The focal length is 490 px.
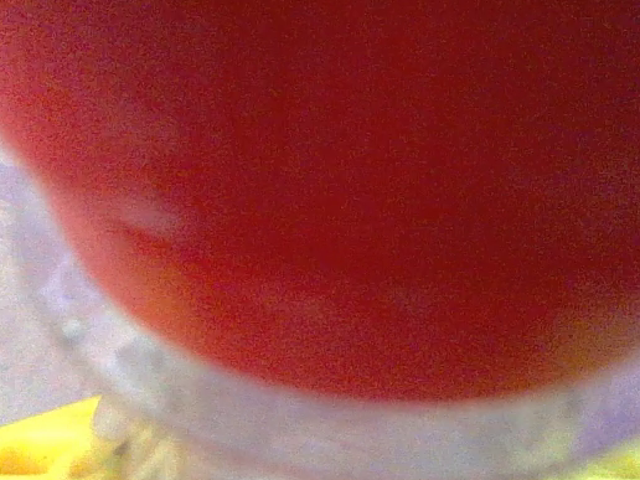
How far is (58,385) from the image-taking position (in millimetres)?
346

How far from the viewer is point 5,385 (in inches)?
14.30

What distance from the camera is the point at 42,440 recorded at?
0.071m

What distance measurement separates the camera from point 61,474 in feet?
0.211

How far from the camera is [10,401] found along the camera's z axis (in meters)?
0.359

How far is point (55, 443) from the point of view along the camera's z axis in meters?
0.071
